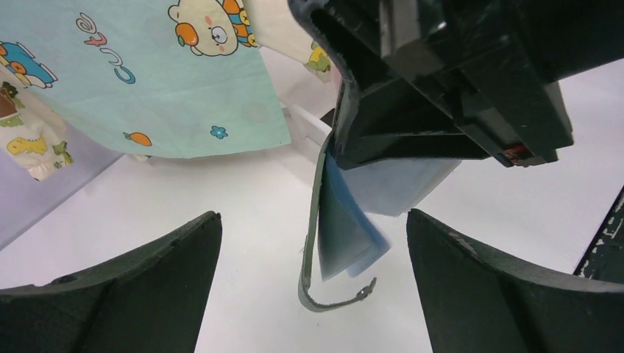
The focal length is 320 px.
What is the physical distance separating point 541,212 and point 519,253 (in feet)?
0.211

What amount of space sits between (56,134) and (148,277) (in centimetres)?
57.4

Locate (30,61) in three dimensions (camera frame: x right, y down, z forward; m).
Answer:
(-0.351, -0.142, 0.386)

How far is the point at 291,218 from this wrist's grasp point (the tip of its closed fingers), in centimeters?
32.5

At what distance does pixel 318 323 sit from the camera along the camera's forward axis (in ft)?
1.246

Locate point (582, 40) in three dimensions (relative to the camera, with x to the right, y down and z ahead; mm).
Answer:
(54, -28, 64)

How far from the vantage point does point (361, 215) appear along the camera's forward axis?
0.149 metres

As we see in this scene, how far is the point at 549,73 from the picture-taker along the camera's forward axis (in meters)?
0.070

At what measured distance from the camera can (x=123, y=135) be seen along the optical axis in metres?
0.485

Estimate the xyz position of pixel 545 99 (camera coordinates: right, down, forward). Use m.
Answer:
(0.049, -0.017, 0.068)

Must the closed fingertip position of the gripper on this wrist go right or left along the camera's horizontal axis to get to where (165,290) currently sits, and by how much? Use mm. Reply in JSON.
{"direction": "left", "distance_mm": 43}

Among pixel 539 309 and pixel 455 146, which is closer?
pixel 539 309

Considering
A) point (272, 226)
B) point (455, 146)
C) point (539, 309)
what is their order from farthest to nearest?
1. point (272, 226)
2. point (455, 146)
3. point (539, 309)

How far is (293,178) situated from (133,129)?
0.249m

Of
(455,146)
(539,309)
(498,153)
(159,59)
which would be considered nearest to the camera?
(539,309)

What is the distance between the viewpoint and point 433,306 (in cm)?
11.5

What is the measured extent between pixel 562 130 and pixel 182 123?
1.476 ft

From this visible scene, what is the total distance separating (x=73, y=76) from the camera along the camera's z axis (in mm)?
398

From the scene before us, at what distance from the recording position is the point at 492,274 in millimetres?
77

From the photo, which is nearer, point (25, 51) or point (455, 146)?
point (455, 146)

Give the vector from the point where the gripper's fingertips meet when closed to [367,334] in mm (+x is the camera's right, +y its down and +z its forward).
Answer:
(60, 161, 213)

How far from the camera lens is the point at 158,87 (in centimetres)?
39.9

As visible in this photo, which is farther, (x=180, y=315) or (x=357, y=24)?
(x=180, y=315)

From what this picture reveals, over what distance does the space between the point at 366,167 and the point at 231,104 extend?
30.0 centimetres

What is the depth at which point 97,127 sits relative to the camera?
0.483 meters

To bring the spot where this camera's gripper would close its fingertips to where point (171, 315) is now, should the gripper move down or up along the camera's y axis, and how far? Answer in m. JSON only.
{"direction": "down", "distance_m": 0.024}

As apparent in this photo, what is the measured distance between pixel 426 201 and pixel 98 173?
62.9 cm
